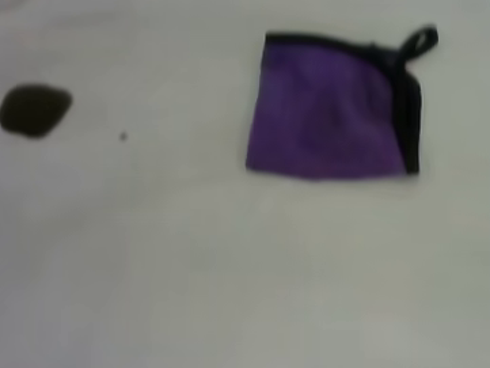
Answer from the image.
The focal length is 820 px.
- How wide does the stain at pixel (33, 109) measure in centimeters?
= 4.4
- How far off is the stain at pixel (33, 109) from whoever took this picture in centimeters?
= 59.7
